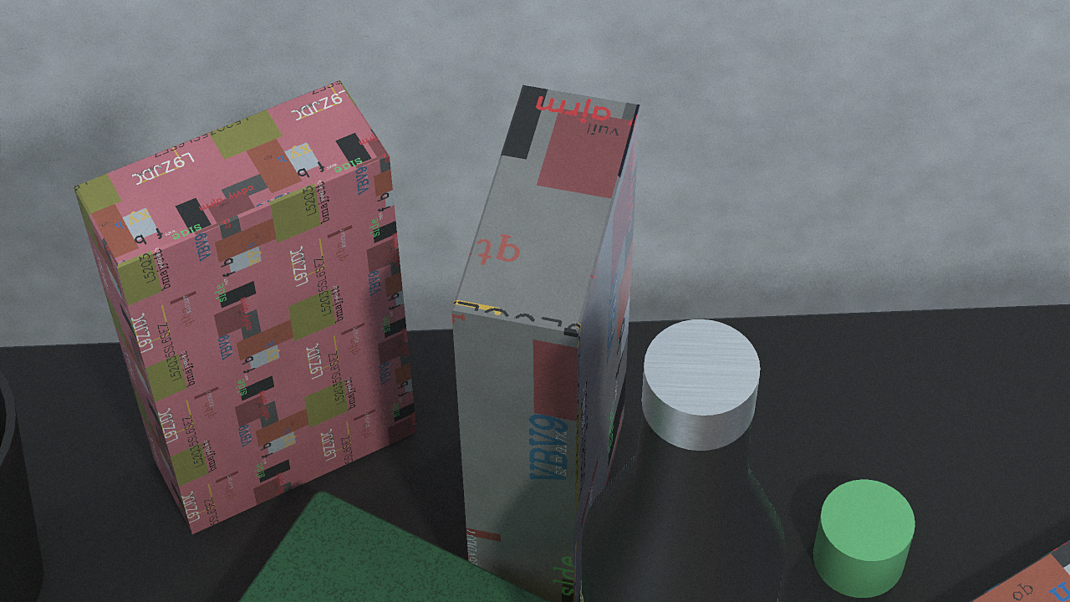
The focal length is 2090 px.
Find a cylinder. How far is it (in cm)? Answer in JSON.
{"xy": [863, 538], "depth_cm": 74.0}
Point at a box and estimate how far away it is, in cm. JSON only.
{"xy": [546, 336], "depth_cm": 60.9}
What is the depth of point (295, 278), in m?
0.689
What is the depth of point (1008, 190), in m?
1.288
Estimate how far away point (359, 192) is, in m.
0.672
